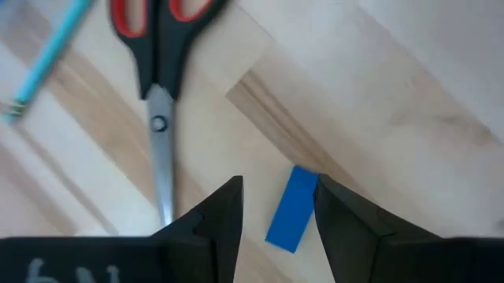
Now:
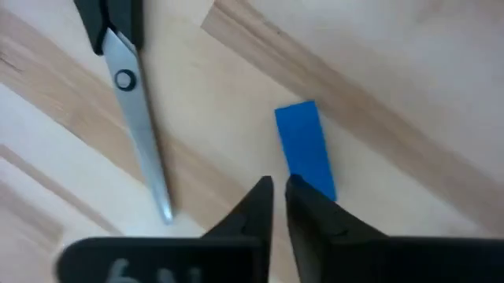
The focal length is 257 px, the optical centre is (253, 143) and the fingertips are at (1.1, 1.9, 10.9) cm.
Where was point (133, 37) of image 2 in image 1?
[173, 93]
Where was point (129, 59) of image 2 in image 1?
[166, 108]
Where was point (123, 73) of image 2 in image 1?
[158, 118]
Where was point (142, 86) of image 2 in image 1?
[171, 131]
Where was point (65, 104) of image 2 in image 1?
[104, 128]
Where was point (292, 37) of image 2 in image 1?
[294, 117]
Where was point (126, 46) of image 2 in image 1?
[166, 98]
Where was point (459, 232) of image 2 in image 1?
out of view
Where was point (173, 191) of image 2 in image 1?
[177, 215]
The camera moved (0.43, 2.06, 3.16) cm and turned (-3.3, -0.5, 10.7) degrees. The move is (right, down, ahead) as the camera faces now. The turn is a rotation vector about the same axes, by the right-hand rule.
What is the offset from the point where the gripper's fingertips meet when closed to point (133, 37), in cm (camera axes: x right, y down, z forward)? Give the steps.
In image 1: (173, 93)
Lens distortion: small
With the camera's turn undone = (173, 93) rotated by (3.3, 0.5, -10.7) degrees = (165, 93)
Disparity in y = 93 - 37 = 56 px
Pixels from centre = 93 - 143 = -50 px
Depth = (focal length × move down - pixels from centre × move ahead) / disparity = (257 × 2.06 - (-50) × 3.16) / 56 = (529.42 - (-158)) / 56 = 687.42 / 56 = 12.3 cm
Right of the camera = (x - centre x) × depth / focal length = (133 - 253) × 12.3 / 257 = -5.7 cm
Down from the camera = (y - centre y) × depth / focal length = (37 - 143) × 12.3 / 257 = -5.1 cm
Offset = (right, down, depth) - fingertips = (-5.7, -5.1, 12.3) - (1.1, 1.9, 10.9) = (-6.8, -7.0, 1.4) cm
Between the fingers? no
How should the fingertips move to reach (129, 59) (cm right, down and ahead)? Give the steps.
In image 1: (166, 108)
Lens distortion: small
With the camera's turn undone = (166, 108) rotated by (3.3, 0.5, -10.7) degrees = (161, 110)
Disparity in y = 110 - 59 = 51 px
Pixels from centre = 110 - 143 = -33 px
Depth = (focal length × move down - pixels from centre × move ahead) / disparity = (257 × 2.06 - (-33) × 3.16) / 51 = (529.42 - (-104.28)) / 51 = 633.7 / 51 = 12.4 cm
Right of the camera = (x - centre x) × depth / focal length = (129 - 253) × 12.4 / 257 = -6.0 cm
Down from the camera = (y - centre y) × depth / focal length = (59 - 143) × 12.4 / 257 = -4.1 cm
Offset = (right, down, depth) - fingertips = (-6.0, -4.1, 12.4) - (1.1, 1.9, 10.9) = (-7.1, -6.0, 1.5) cm
Between the fingers? no
